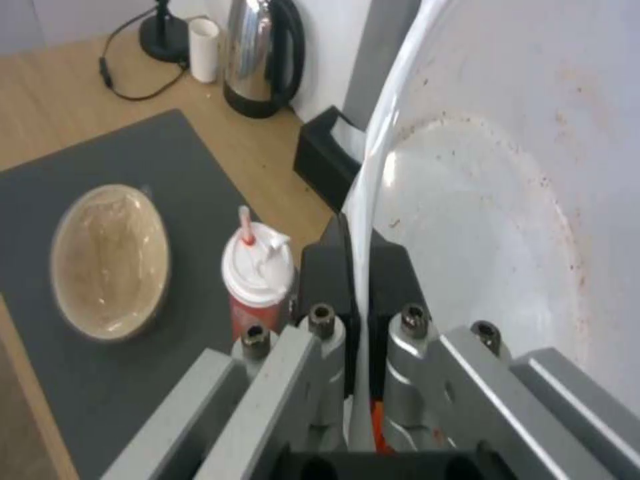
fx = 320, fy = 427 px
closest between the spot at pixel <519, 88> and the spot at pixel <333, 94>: the spot at pixel <519, 88>
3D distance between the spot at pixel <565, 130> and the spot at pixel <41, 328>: 639 millimeters
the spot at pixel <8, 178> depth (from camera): 571 millimeters
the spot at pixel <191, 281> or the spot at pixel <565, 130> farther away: the spot at pixel <191, 281>
